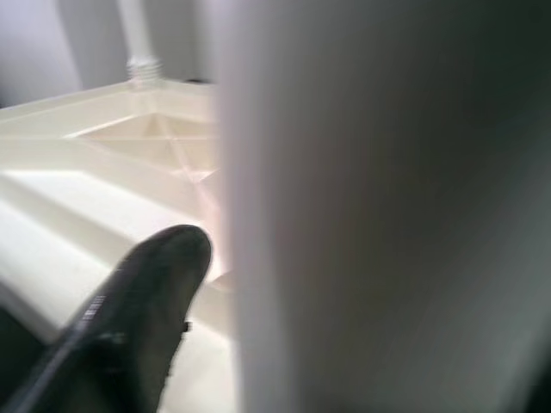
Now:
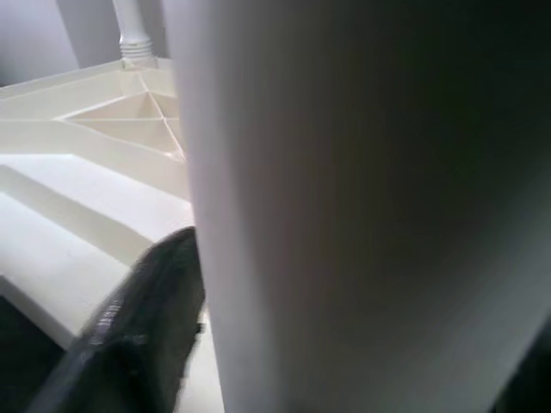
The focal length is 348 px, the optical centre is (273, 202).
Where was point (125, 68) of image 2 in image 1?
[133, 89]
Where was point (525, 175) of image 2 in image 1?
out of view
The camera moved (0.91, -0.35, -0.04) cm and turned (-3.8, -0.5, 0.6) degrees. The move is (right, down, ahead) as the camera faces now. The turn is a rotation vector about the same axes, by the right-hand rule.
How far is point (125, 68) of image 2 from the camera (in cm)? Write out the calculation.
Match in image 1: (133, 89)
Lens distortion: small
Without the rotation = (133, 89) rotated by (3.8, 0.5, -0.6) degrees = (132, 65)
Disparity in x = 132 − 125 = 7 px, too small to triangulate
Estimated depth ≈ 48.6 cm
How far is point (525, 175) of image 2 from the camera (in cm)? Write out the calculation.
Match in image 1: out of view, so can't triangulate
Estimated depth ≈ 4.8 cm
